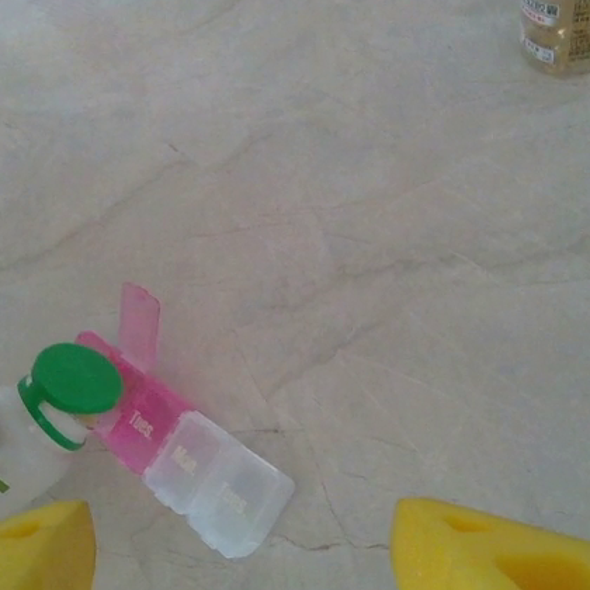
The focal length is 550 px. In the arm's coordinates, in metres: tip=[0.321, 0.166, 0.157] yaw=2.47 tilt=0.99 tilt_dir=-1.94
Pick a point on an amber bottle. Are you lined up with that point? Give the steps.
Amber bottle: at (582, 16)
Going straight down, the gripper lands at: (398, 565)
Error right in the image ≈ 0.109 m
Error up in the image ≈ 0.203 m
Image right, in the arm's axes = (cos(yaw), sin(yaw)) = (cos(2.47), sin(2.47)) = (-0.783, 0.622)
Image up, in the arm's axes = (-sin(yaw), cos(yaw)) = (-0.622, -0.783)
Move = error right · image right + error up · image up = 0.109 · (-0.783, 0.622) + 0.203 · (-0.622, -0.783) = (-0.212, -0.091) m
Goal = tip + move = (0.321, 0.166) + (-0.212, -0.091) = (0.109, 0.075) m
Length of the move = √((-0.212)² + (-0.091)²) = 0.231 m
Lined up (within 0.02 m)? 0.231 ≥ 0.02, so no
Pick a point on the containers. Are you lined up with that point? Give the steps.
Containers: at (193, 461)
Going straight down, the gripper lands at: (398, 565)
Error right in the image ≈ -0.078 m
Error up in the image ≈ 0.042 m
Image right, in the arm's axes = (cos(yaw), sin(yaw)) = (cos(2.47), sin(2.47)) = (-0.783, 0.622)
Image up, in the arm's axes = (-sin(yaw), cos(yaw)) = (-0.622, -0.783)
Move = error right · image right + error up · image up = -0.078 · (-0.783, 0.622) + 0.042 · (-0.622, -0.783) = (0.035, -0.081) m
Goal = tip + move = (0.321, 0.166) + (0.035, -0.081) = (0.356, 0.085) m
Length of the move = √(0.035² + (-0.081)²) = 0.088 m
Lined up (within 0.02 m)? 0.088 ≥ 0.02, so no
